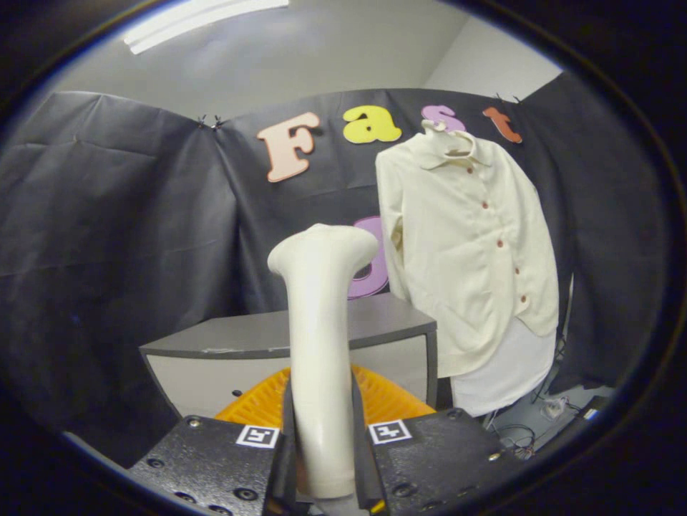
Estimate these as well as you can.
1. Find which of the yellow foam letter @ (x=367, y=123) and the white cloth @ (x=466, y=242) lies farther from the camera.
the yellow foam letter
